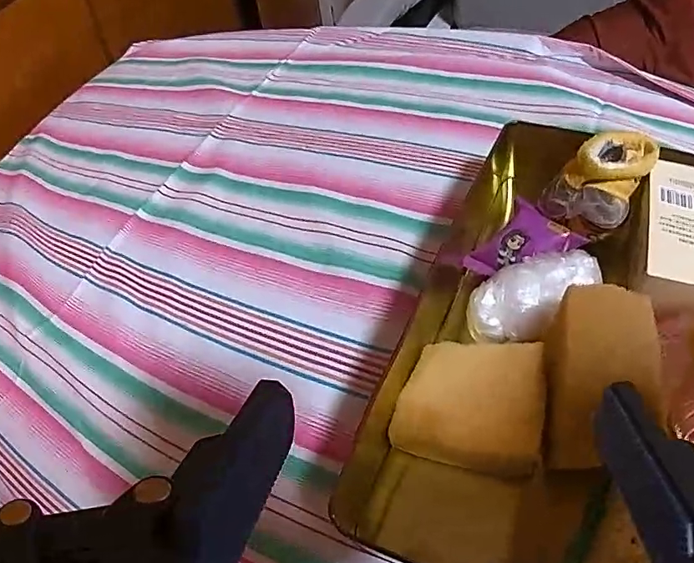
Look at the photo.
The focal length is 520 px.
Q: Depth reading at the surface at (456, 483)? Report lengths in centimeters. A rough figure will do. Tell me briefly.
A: 23 centimeters or so.
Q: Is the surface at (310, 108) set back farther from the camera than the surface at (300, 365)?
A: Yes.
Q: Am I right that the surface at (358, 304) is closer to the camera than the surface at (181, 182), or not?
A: Yes.
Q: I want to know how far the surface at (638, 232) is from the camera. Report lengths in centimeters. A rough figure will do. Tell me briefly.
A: About 26 centimeters.
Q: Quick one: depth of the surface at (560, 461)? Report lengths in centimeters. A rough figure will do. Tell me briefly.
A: 19 centimeters, roughly.
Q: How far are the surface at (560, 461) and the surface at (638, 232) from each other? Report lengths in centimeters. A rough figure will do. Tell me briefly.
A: Estimated: 15 centimeters.
